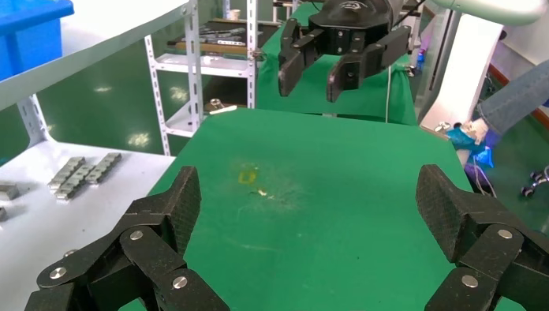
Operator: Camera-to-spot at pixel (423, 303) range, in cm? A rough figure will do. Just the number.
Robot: 47
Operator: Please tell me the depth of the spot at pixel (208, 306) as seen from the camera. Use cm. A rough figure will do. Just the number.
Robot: 8
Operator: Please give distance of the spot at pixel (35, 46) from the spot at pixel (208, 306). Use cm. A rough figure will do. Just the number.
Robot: 39
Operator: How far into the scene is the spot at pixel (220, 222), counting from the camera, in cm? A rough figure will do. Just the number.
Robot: 58
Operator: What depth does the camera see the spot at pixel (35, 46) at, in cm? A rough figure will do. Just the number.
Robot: 36
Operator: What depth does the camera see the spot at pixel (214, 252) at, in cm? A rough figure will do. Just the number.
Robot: 53
